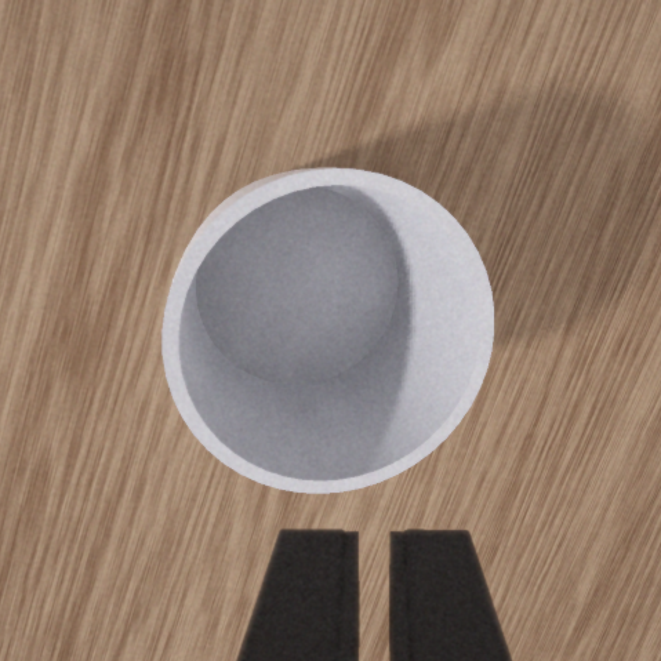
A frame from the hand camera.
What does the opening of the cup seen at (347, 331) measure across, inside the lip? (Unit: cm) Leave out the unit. 5.6
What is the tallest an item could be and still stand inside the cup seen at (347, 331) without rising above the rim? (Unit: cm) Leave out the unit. 4.4
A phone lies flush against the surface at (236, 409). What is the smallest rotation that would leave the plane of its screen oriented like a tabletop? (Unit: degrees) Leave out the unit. 86
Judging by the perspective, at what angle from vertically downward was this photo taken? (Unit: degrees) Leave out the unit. 20
